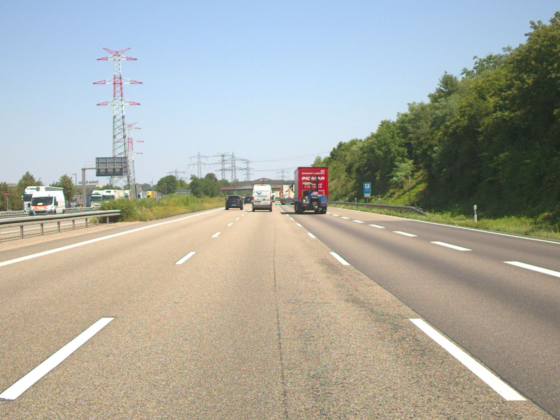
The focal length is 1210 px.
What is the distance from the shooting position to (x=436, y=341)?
13062mm

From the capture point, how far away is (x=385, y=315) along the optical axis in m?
15.8

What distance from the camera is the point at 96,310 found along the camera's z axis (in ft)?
53.6

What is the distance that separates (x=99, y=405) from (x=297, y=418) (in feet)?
5.02

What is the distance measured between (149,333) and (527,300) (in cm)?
682

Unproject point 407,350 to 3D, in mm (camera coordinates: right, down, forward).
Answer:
(1297, 1421, 12300)

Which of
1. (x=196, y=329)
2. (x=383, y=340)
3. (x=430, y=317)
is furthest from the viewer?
(x=430, y=317)

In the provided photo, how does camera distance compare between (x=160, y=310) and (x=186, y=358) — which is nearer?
(x=186, y=358)

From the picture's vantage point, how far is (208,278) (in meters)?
22.7

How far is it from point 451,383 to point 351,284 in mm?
11043

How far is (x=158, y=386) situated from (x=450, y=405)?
7.90 ft

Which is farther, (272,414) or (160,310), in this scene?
(160,310)

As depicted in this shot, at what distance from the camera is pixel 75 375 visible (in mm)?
10484

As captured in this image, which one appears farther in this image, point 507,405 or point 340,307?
point 340,307

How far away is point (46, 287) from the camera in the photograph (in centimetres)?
2011

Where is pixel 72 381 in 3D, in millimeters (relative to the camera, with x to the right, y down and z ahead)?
(-1737, 1429, 10084)

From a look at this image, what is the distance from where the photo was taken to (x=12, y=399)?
9150mm

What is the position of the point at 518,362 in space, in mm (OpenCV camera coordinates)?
(2248, 1428, 11381)

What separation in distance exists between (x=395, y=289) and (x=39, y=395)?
37.6 feet

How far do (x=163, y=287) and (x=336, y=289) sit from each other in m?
2.93

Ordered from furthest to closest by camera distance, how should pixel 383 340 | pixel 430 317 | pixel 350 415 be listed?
pixel 430 317 > pixel 383 340 > pixel 350 415

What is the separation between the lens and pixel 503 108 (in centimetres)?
7447

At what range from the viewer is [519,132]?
2878 inches
